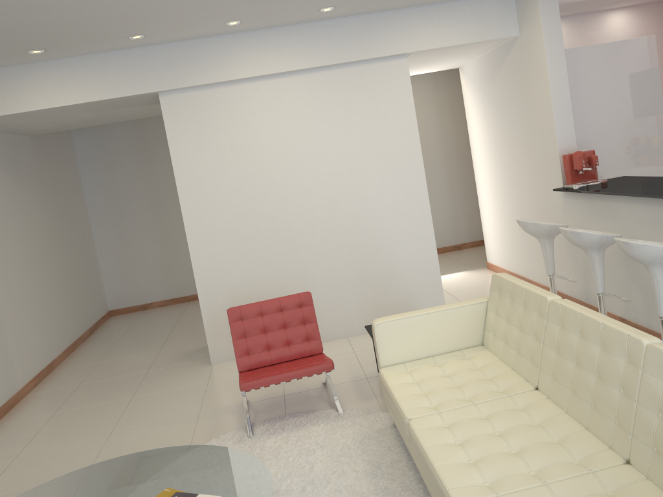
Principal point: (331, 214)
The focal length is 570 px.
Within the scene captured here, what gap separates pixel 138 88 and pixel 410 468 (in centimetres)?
412

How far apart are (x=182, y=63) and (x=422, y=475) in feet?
13.9

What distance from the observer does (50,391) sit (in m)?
5.87

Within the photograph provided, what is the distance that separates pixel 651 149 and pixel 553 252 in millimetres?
1620

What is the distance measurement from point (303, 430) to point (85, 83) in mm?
3724

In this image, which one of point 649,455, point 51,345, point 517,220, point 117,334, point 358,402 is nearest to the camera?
point 649,455

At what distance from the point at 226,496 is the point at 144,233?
22.6 feet

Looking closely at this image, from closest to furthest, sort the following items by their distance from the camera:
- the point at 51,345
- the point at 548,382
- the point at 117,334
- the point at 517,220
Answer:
the point at 548,382
the point at 517,220
the point at 51,345
the point at 117,334

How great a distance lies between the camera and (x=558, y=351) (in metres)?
2.91

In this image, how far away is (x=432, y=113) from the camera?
9.37 metres

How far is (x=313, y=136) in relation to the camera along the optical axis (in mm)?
5752

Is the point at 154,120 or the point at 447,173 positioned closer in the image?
the point at 154,120

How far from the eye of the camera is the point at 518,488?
2.27m

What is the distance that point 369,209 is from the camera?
587 centimetres

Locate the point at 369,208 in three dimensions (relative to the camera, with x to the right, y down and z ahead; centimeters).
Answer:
(39, -7, 587)

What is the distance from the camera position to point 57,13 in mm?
4083

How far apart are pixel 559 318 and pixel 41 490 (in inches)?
111

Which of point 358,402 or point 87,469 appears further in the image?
point 358,402

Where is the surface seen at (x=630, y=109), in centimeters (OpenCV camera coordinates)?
(297, -105, 570)

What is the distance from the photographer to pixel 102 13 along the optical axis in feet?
14.0

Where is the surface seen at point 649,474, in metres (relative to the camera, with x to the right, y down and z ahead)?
(1.21, 0.99, 2.18)

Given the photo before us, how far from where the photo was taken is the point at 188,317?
8079 mm

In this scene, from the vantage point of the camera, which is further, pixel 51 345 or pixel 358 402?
pixel 51 345
